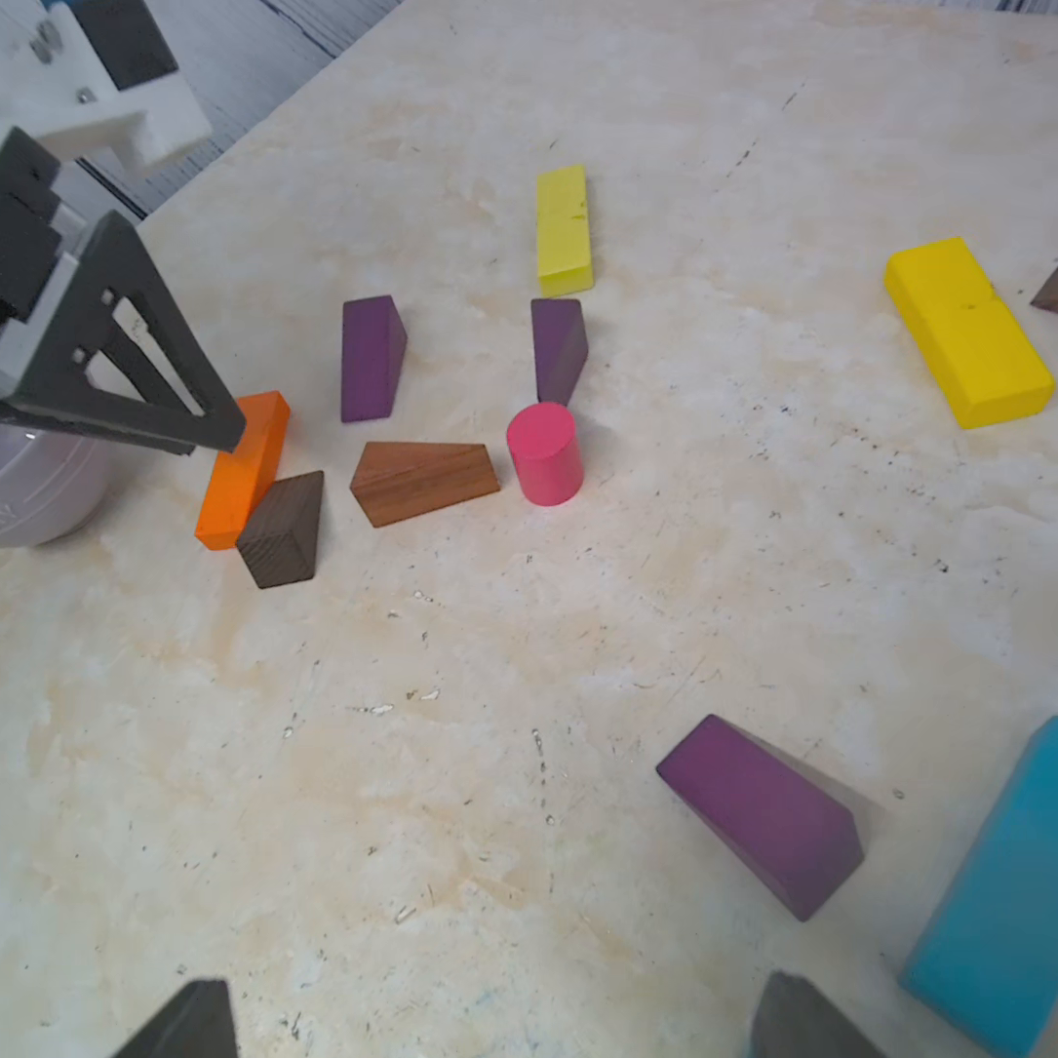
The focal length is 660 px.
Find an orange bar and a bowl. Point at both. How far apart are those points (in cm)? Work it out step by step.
Orange bar: at (229, 491), depth ≈ 33.5 cm
Bowl: at (47, 471), depth ≈ 31.6 cm
Offset in the image plane ≈ 8.0 cm
Depth offset = 33.5 - 31.6 = 1.9 cm
Total distance = √(offset in the image plane² + depth offset²) = √(8.0² + 1.9²) = 8.2 cm
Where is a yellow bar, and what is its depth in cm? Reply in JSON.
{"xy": [990, 370], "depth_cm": 25.4}
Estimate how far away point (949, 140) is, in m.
0.335
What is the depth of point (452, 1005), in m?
0.217
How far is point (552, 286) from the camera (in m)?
0.355
